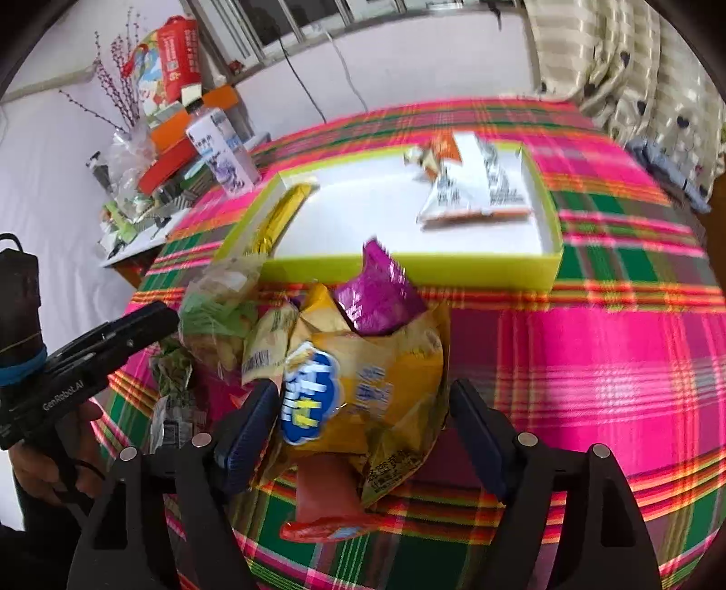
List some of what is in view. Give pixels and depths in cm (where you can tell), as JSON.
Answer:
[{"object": "purple packet", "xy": [379, 295], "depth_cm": 14.9}, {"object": "box", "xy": [409, 268], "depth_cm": 16.9}, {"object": "red sachet", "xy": [327, 522]}]

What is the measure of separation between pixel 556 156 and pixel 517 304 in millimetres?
226

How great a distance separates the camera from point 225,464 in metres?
0.06

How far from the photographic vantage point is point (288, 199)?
0.28m

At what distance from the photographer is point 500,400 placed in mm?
128

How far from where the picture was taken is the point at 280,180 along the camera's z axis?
1.009 feet

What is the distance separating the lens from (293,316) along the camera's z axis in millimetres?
174

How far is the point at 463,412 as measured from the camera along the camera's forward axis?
3.64 inches

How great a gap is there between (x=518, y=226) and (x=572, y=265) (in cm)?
5.2

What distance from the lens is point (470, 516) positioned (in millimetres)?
100

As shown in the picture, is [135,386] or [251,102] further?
[251,102]

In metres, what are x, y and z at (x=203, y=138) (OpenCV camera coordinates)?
(-0.229, -0.246, 0.300)

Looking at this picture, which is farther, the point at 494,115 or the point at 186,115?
the point at 186,115

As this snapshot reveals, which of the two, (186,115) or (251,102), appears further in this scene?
(251,102)

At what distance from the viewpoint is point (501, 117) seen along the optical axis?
0.32 meters

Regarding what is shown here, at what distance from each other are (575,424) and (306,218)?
28.7 cm

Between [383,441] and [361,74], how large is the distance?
79.1 centimetres

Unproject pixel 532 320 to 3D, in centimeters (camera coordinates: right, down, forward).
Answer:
(10.1, 0.7, 14.5)
